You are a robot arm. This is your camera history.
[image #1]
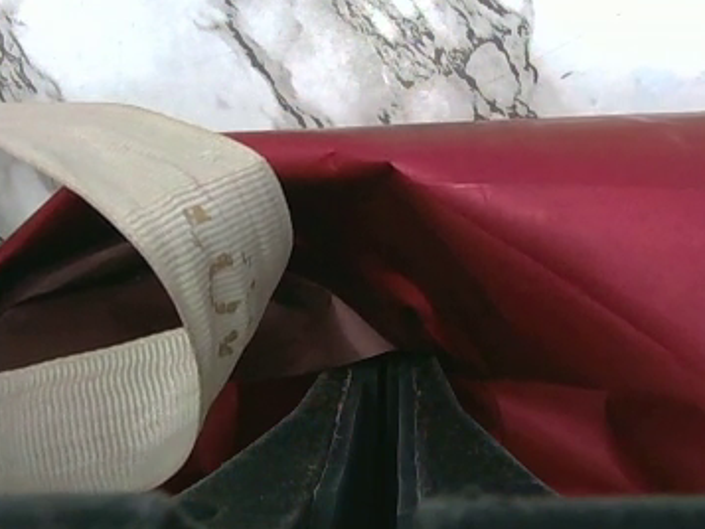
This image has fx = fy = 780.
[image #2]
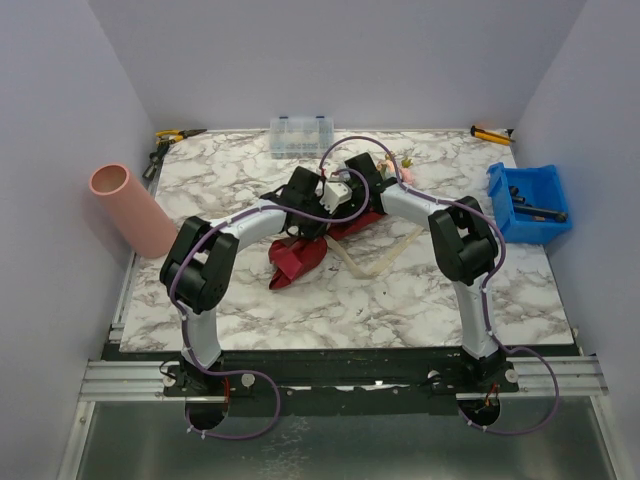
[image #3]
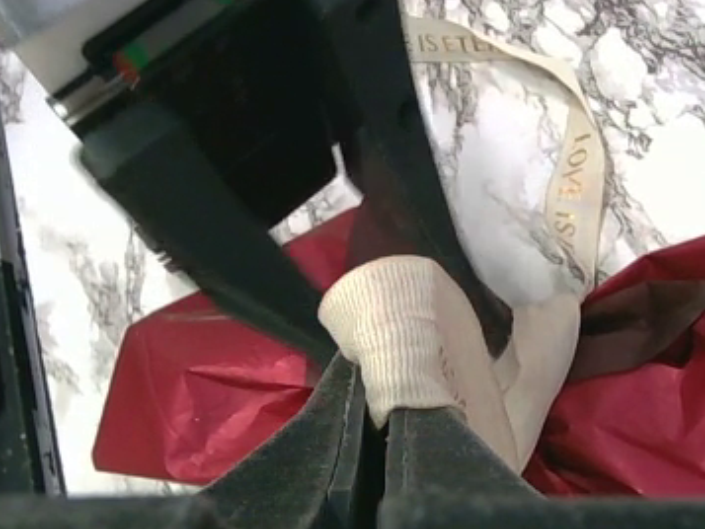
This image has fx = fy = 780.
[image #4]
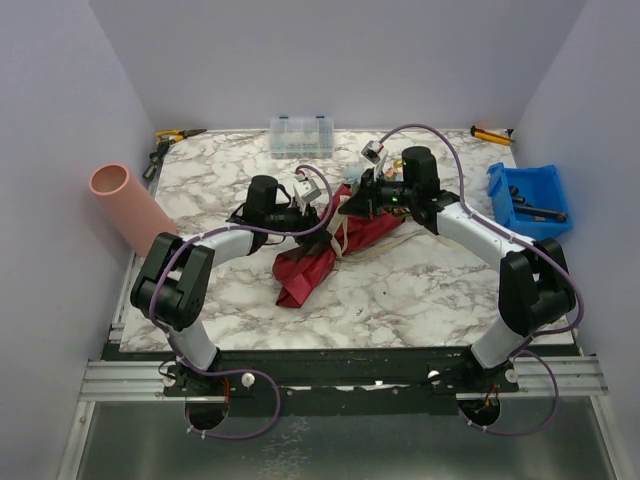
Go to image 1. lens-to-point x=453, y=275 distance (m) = 0.118
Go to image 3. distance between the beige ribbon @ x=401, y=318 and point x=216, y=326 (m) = 0.206
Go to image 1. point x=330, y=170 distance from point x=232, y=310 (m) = 0.025
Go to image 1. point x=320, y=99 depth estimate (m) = 0.153
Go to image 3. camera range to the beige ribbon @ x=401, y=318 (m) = 0.124
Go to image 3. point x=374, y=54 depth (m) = 0.179
